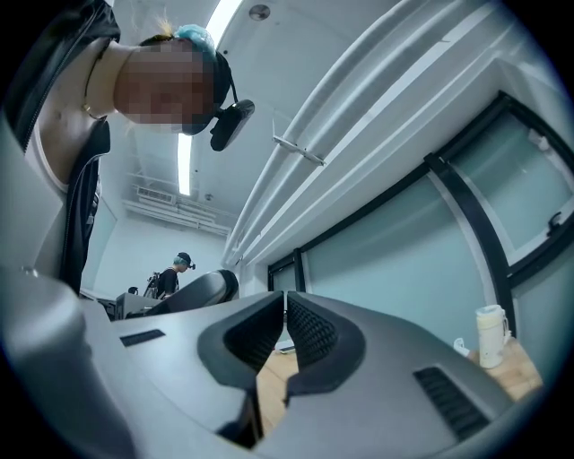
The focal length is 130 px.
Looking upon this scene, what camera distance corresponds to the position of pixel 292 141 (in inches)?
31.83

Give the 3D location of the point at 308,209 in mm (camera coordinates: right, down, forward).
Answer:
(202, -167, 1324)

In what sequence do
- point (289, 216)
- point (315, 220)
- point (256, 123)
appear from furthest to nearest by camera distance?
point (256, 123) → point (289, 216) → point (315, 220)

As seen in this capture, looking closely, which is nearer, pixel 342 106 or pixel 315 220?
pixel 342 106

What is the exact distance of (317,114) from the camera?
0.66m

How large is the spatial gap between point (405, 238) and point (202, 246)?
330.4cm

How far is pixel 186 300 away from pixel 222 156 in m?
2.56

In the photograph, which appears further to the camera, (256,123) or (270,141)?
(270,141)

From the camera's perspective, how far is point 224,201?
2894mm

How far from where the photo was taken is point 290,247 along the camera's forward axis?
5.661ft

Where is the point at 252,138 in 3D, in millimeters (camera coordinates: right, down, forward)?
(-569, -1379, 1863)

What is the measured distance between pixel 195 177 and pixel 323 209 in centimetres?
260.1

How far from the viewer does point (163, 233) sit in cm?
225.7

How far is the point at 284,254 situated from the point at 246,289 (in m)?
1.19

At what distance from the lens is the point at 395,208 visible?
867 millimetres

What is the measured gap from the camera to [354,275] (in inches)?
41.47

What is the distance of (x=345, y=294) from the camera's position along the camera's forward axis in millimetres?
1067
